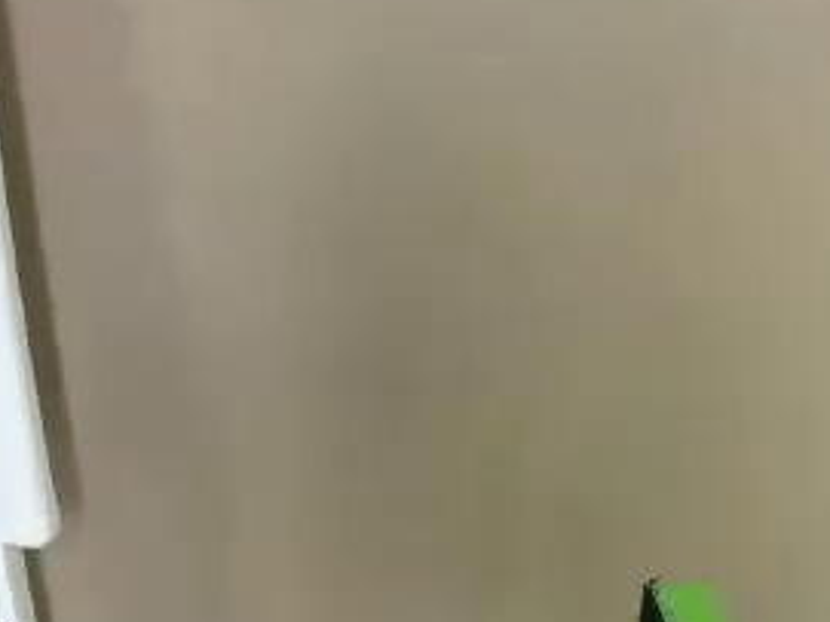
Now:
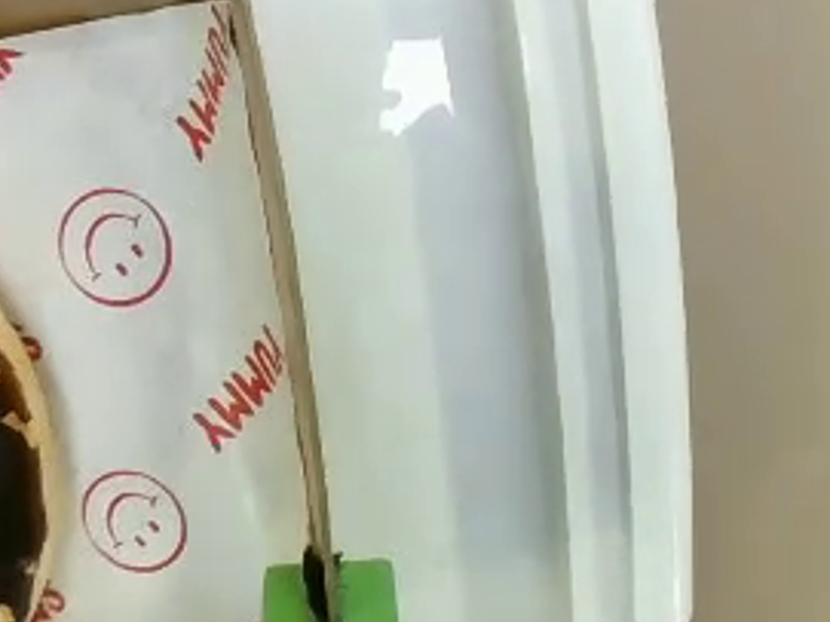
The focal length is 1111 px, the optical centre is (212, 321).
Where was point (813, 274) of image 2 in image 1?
[88, 366]
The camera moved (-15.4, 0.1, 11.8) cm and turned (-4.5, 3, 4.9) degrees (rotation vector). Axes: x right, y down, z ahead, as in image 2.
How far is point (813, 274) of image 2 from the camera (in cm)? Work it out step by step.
Match in image 1: (88, 366)
Lens distortion: too large to triangulate
Depth: about 17.6 cm
